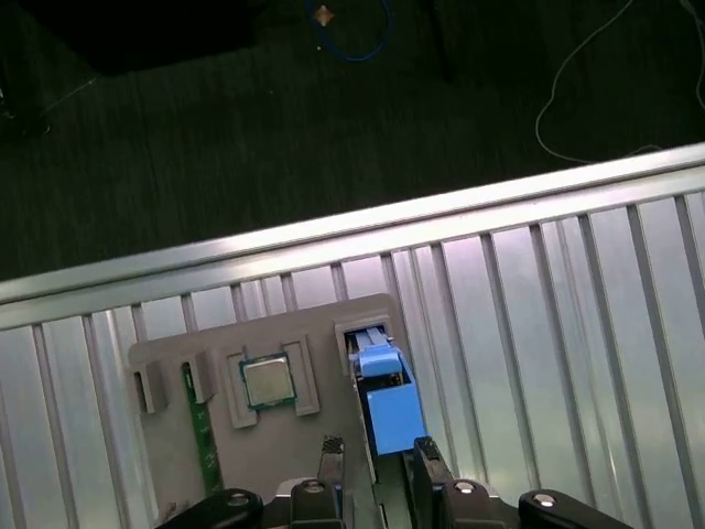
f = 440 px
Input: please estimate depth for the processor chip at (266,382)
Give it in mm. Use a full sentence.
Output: As far as I can tell, the processor chip at (266,382) is 314 millimetres from the camera.
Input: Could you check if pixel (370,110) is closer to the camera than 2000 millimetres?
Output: Yes
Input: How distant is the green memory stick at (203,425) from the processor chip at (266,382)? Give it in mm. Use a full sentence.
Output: From the processor chip at (266,382) to the green memory stick at (203,425) it is 54 millimetres.
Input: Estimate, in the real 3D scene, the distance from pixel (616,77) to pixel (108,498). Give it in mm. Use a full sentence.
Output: The real-world distance between pixel (616,77) and pixel (108,498) is approximately 1449 millimetres.
